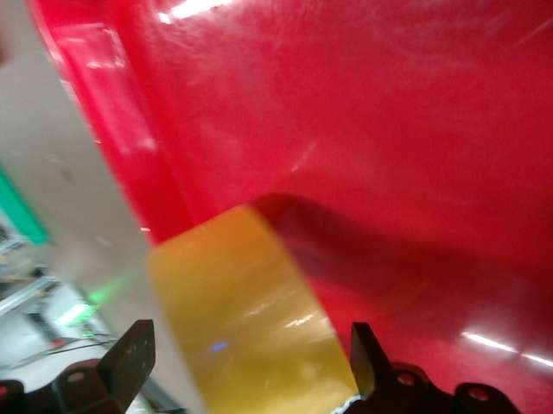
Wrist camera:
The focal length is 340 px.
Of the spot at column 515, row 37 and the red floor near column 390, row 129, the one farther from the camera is the red floor near column 390, row 129.
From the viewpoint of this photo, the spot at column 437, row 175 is 11.0 cm away.
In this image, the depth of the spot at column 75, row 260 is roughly 78.8 cm.
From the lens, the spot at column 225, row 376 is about 11.8 cm away.
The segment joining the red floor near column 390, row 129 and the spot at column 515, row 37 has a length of 4.1 cm.
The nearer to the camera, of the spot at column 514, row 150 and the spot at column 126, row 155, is the spot at column 514, row 150.
